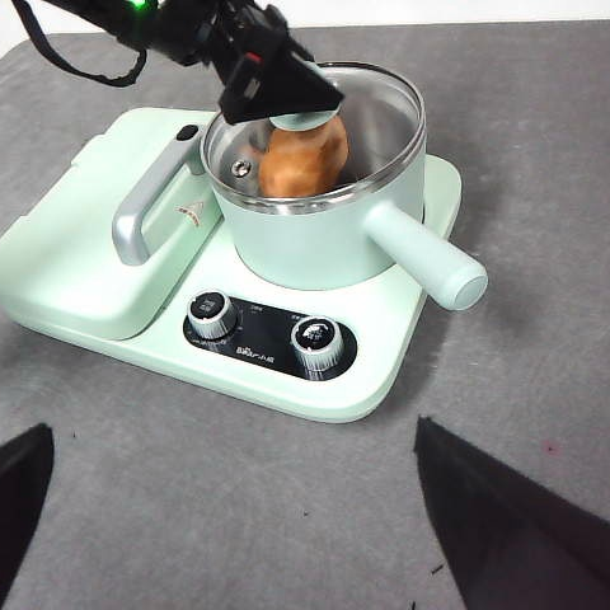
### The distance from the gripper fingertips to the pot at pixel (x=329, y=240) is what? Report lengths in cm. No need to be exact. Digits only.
28

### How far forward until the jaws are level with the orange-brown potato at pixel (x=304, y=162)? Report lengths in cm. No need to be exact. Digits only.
31

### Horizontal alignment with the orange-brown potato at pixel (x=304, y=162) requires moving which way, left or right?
right

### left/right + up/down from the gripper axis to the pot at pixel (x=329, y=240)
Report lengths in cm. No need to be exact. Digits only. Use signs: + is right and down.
[6, 3]

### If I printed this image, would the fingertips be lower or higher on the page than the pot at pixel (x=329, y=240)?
lower

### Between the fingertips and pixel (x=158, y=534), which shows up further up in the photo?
the fingertips

